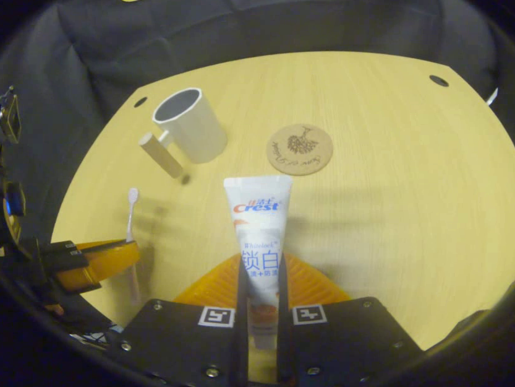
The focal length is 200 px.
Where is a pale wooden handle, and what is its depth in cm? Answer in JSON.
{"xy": [151, 145], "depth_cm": 18.1}
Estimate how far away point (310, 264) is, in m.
0.169
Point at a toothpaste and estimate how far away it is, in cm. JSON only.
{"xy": [258, 194], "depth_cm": 11.9}
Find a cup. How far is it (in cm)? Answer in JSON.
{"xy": [184, 116], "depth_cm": 19.6}
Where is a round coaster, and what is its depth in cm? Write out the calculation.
Pixel: (300, 144)
Opposite edges: (266, 149), (332, 149)
Apparent size = 332 − 266 = 66 px
Physical size ≈ 8.6 cm
Depth = focal length × physical size ÷ apparent size = 200 × 8.6 ÷ 66 = 26.1 cm
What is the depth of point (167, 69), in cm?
59.6
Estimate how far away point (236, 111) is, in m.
0.322
